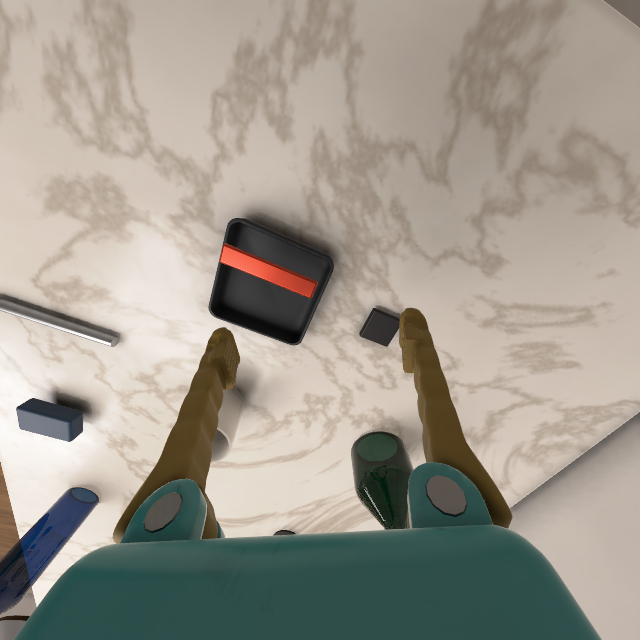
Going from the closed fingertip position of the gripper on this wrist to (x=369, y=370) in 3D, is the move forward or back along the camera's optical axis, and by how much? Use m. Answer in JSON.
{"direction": "forward", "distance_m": 0.089}

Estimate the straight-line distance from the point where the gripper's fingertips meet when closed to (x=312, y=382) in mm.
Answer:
117

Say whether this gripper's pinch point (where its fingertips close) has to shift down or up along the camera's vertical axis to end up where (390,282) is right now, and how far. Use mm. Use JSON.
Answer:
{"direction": "up", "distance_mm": 49}

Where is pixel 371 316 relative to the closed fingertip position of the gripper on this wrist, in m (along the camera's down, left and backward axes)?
(-0.016, -0.055, -0.053)

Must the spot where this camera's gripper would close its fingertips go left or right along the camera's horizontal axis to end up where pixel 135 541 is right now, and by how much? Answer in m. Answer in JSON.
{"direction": "left", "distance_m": 0.044}

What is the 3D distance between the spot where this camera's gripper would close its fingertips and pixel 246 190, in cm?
13.8

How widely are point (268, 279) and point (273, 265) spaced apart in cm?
1.2

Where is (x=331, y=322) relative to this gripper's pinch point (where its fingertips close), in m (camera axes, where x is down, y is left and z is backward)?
(-0.010, -0.015, -0.065)

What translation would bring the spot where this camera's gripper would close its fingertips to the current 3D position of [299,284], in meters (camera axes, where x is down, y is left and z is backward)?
(-0.040, 0.013, 0.003)

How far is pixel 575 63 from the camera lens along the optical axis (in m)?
0.158

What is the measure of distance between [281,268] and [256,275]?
20 mm

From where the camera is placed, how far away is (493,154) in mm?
179

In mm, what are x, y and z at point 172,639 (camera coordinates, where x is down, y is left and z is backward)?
(51, 24, -36)

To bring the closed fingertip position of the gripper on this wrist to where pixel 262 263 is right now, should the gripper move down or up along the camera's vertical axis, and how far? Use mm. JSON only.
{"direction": "up", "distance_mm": 54}

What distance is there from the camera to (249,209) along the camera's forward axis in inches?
7.80

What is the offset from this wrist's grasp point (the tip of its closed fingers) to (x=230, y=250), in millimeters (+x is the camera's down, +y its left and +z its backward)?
(-63, 63, 12)

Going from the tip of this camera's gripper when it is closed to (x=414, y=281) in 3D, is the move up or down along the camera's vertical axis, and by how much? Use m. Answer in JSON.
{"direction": "up", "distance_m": 0.050}

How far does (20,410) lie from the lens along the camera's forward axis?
26.4 cm

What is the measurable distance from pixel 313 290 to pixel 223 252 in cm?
7.1

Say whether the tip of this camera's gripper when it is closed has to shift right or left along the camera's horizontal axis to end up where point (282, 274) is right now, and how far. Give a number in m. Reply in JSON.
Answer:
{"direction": "left", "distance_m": 0.026}
